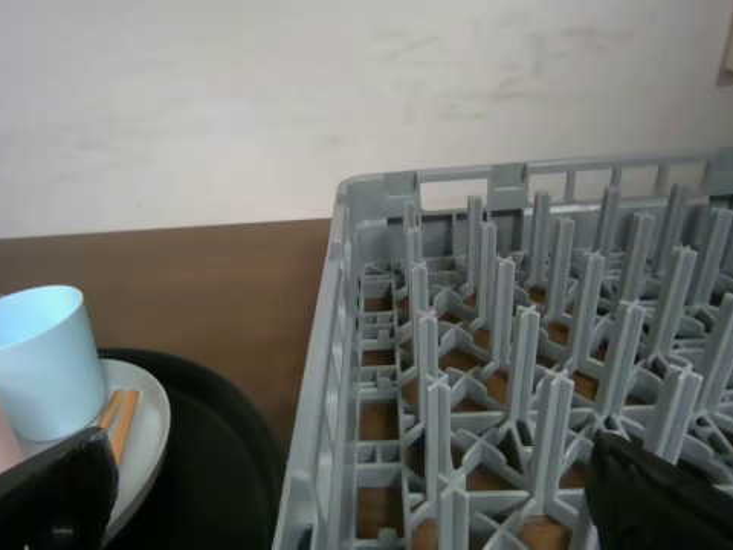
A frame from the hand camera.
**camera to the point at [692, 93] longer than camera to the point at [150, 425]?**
Yep.

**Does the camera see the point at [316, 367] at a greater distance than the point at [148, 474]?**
Nope.

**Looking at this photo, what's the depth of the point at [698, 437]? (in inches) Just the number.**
10.9

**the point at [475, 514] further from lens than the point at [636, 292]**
Nope.

